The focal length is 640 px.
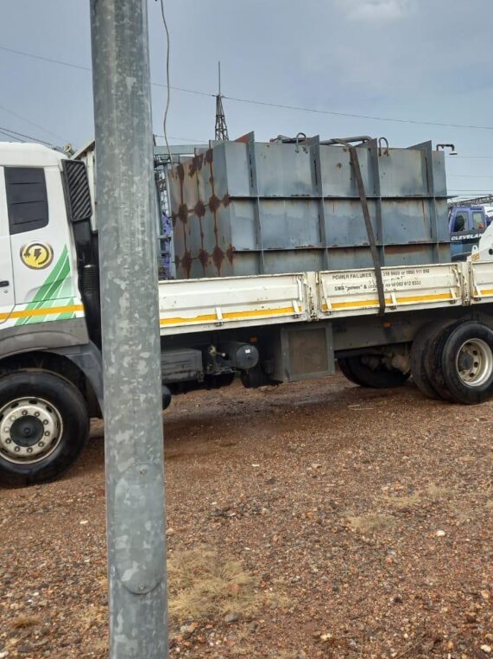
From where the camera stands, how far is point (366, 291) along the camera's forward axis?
6.63 metres

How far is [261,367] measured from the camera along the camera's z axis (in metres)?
6.79

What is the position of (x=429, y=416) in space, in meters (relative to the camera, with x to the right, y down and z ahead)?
(1.96, 0.93, 6.87)

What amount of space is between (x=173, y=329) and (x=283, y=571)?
2.76 meters

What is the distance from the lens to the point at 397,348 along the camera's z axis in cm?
757

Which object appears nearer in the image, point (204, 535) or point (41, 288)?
point (204, 535)

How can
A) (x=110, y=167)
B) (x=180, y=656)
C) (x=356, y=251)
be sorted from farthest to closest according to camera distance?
(x=356, y=251), (x=180, y=656), (x=110, y=167)

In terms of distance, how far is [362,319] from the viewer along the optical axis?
7.01m

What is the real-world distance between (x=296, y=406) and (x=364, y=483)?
3.36m

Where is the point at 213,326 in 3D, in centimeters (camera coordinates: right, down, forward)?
(-30, -3, 594)

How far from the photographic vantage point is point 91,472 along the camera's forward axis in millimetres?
5791

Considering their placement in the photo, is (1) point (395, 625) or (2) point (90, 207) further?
(2) point (90, 207)

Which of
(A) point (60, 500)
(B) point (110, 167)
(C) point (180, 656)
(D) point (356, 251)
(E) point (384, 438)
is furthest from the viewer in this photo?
(D) point (356, 251)

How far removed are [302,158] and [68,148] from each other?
8.01ft

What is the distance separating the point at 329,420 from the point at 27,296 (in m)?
3.47

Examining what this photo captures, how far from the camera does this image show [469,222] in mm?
13707

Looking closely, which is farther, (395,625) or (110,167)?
(395,625)

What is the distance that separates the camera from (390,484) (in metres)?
4.72

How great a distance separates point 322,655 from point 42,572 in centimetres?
179

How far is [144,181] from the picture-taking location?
5.17ft

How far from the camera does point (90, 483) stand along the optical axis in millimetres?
5399

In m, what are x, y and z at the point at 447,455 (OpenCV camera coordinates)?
(1.68, 1.04, 5.36)

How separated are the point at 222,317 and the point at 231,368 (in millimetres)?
653
